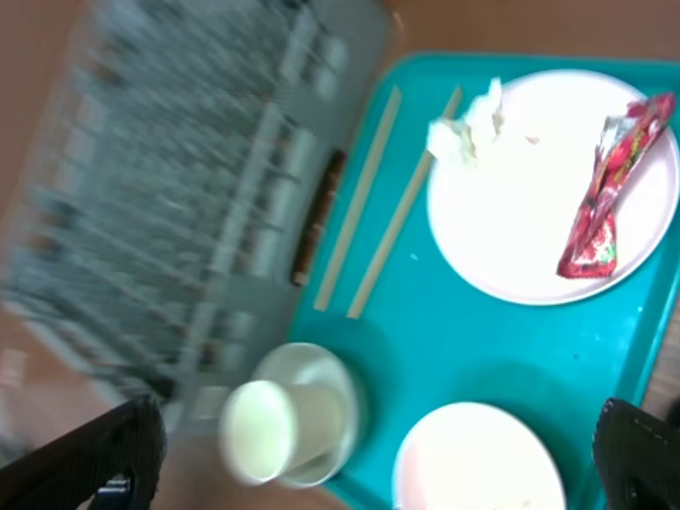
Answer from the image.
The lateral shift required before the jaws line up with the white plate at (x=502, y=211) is 102 millimetres to the right.
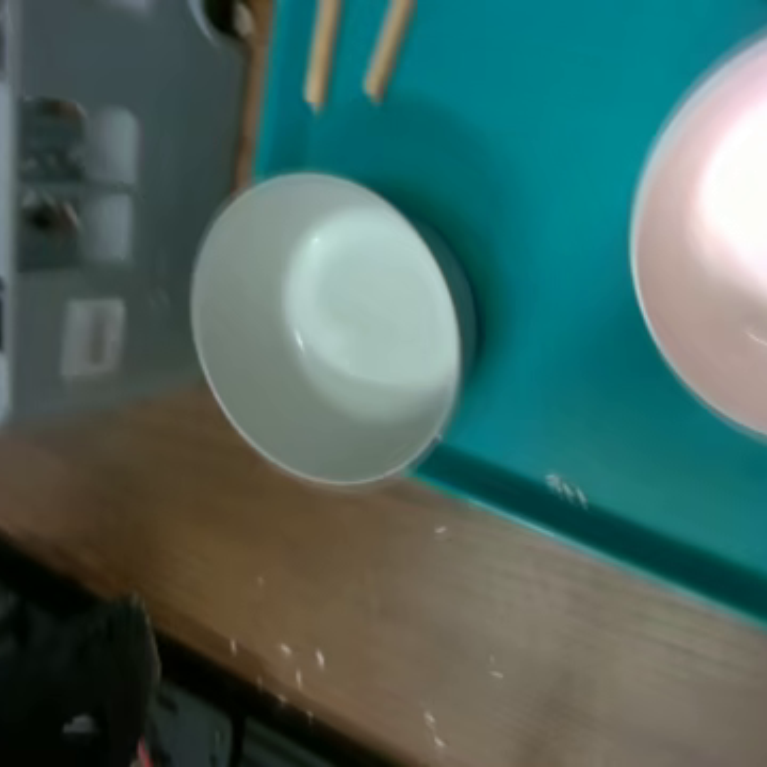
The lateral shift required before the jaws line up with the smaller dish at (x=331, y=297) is 68 millimetres to the left.
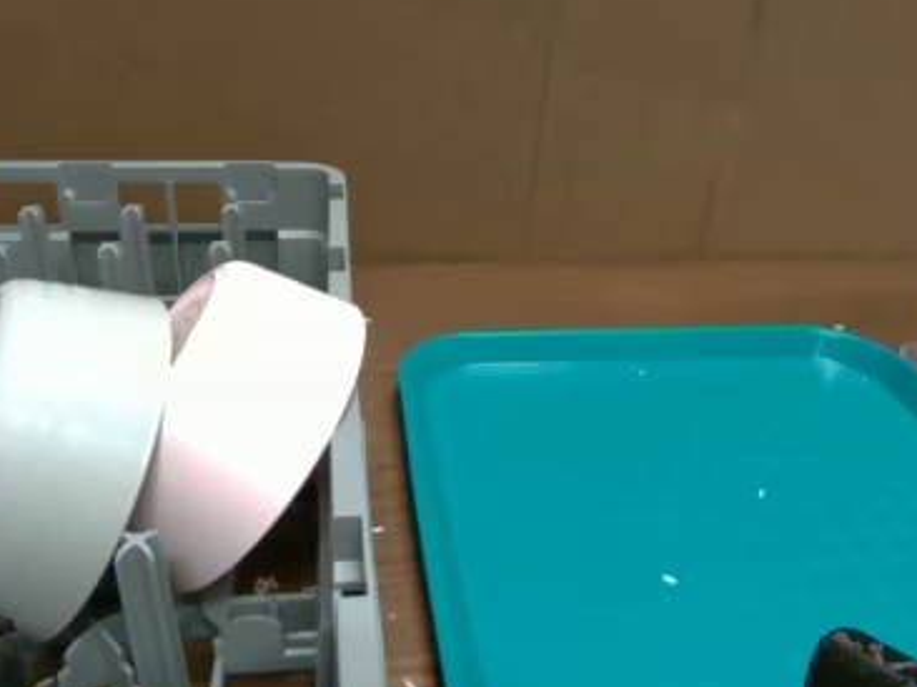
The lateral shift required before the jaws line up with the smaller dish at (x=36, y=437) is 104 millimetres to the left.
